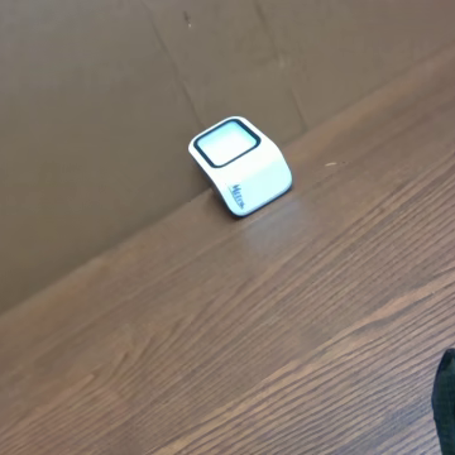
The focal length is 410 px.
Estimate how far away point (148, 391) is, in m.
0.350
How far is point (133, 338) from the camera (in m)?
0.422
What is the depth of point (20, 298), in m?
0.662
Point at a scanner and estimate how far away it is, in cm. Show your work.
Location: (240, 164)
Endpoints: (212, 183), (273, 142)
Size in the image = √((273 − 212)² + (183 − 142)²) = 73 px
Real size ≈ 9.0 cm
Distance = focal length × real size / size in the image = 410 × 9.0 / 73 = 50.5 cm
